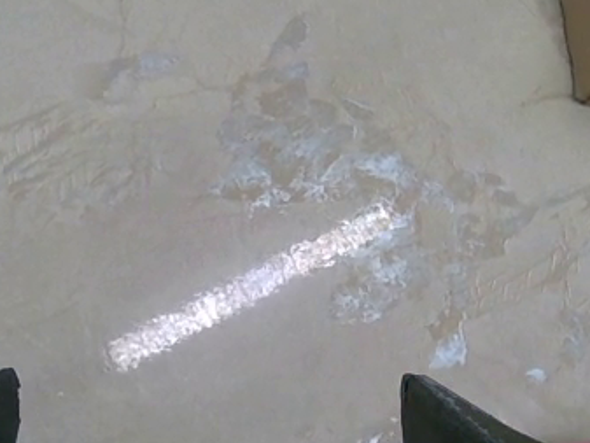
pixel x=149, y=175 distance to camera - 33.9 cm.
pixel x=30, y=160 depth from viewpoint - 32.8 cm.
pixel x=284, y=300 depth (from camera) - 33.4 cm.
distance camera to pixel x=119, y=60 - 35.6 cm.
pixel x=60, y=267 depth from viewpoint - 31.5 cm.
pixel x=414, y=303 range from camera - 34.9 cm.
